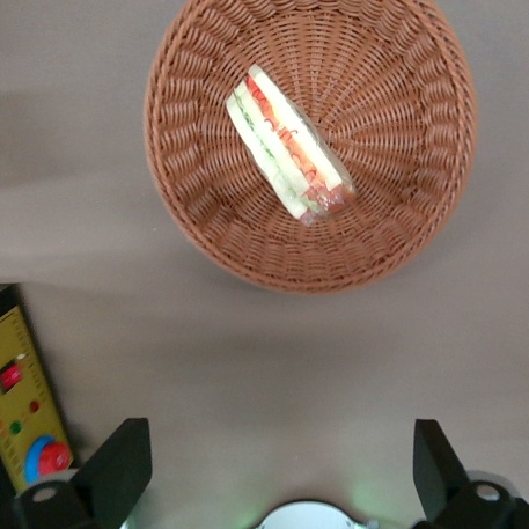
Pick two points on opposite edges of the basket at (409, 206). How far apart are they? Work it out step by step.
True size ≈ 29.3 cm
Opposite edges: (146, 145), (474, 145)
Apparent size = 474 - 146 = 328 px
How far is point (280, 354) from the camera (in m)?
0.550
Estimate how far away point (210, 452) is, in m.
0.611
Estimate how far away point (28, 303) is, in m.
0.521
